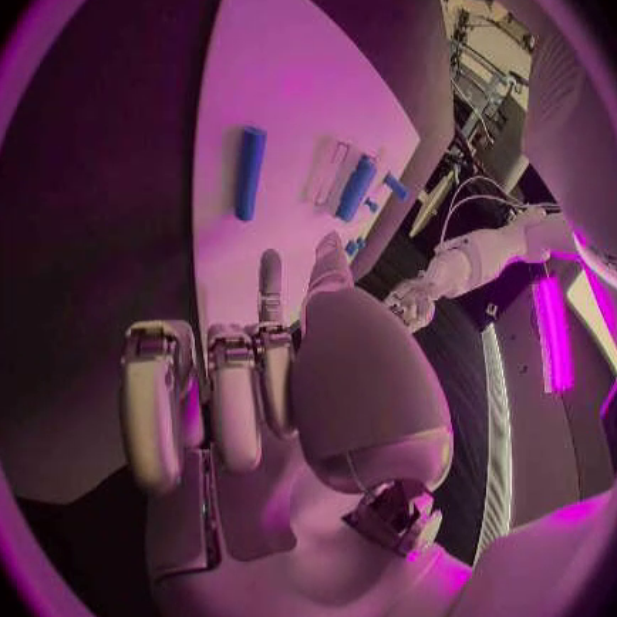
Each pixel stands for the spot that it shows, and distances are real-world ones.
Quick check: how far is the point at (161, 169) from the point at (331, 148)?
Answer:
138 millimeters
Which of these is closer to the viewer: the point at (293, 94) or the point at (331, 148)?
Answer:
The point at (293, 94)
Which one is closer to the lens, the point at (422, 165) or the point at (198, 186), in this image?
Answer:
The point at (198, 186)
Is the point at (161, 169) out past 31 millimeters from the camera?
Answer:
Yes
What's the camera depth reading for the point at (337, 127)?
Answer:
136 millimeters
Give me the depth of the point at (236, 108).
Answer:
78 millimeters
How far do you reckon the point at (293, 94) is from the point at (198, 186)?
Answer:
76 millimeters
